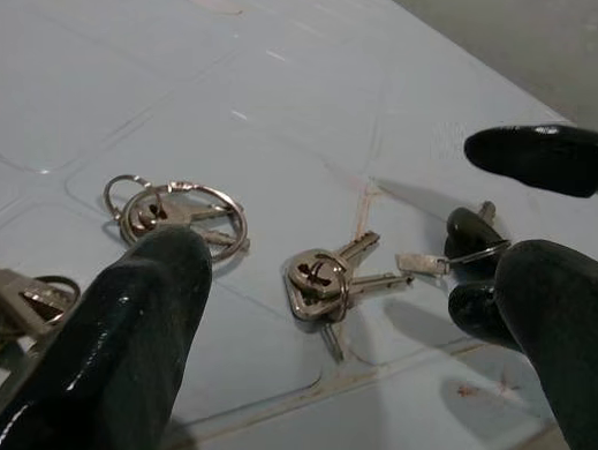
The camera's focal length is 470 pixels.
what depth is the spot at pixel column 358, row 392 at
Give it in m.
0.142 metres
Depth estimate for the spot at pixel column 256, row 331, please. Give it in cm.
14.7 centimetres
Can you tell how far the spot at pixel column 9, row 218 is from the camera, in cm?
15.0 centimetres
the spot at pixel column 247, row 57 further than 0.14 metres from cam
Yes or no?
yes
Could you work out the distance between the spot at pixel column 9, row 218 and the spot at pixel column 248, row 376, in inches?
3.5 inches
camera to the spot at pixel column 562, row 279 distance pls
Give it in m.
0.079 metres
